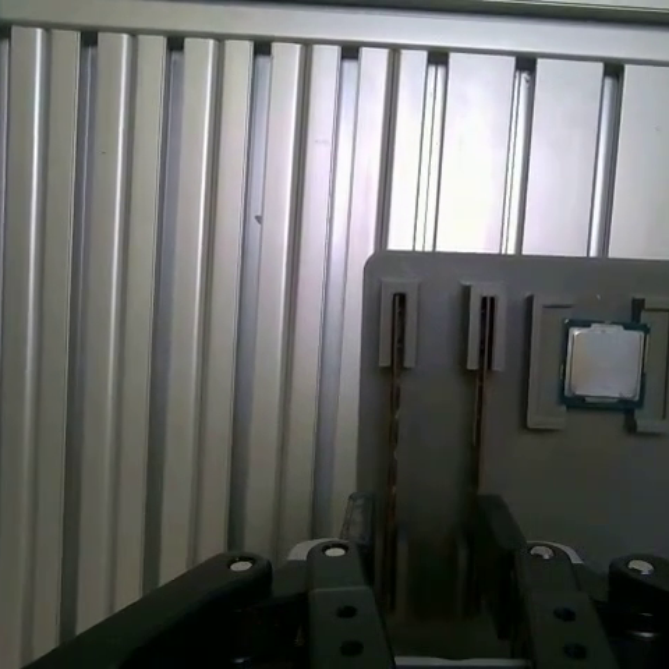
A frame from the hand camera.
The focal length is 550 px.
Operator: I'm about to grab the square silver processor. How wide is it, in mm?
Robot: It's about 32 mm across.
Operator: Roughly how far is the square silver processor near [604, 351] from the grey plastic holder plate near [606, 484] in the actual scene, in mm?
Robot: Looks like 62 mm.
